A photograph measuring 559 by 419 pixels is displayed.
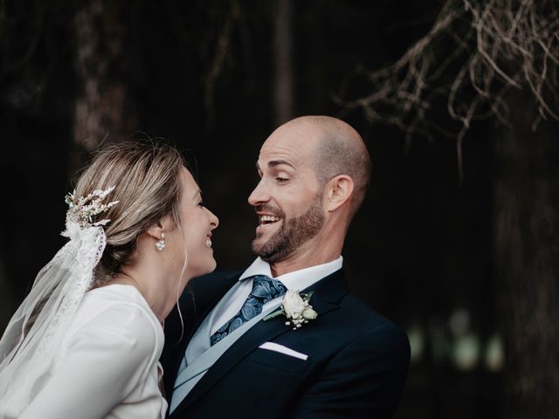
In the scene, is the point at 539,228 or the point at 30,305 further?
the point at 539,228

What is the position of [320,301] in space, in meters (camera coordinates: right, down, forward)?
(0.18, 0.40, 3.35)

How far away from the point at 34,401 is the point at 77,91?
3298 millimetres

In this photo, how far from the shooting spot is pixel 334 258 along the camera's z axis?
3557 millimetres

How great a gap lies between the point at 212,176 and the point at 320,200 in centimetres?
696

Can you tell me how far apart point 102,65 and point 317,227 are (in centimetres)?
232

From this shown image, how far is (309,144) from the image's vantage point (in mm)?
3494

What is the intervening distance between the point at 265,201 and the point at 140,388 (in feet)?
3.57

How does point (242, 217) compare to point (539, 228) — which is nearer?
point (539, 228)

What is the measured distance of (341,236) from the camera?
11.7ft

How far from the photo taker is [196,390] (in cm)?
308

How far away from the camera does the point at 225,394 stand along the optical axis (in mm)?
3061

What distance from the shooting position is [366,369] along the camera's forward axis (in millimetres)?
3160

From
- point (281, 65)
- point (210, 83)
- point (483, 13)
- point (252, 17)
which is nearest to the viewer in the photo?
point (483, 13)

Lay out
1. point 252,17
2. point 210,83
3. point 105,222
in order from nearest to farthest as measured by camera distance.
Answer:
point 105,222 < point 210,83 < point 252,17

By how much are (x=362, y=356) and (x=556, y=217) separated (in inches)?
103

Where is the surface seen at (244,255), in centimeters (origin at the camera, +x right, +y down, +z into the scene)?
(-46, 62, 1046)

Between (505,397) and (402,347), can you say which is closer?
(402,347)

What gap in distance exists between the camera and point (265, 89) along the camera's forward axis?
1059 cm

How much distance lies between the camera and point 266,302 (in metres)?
3.39

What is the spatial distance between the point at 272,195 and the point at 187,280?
58cm

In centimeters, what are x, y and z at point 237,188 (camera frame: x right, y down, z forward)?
(-56, -28, 1037)

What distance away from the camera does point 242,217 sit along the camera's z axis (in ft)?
34.6
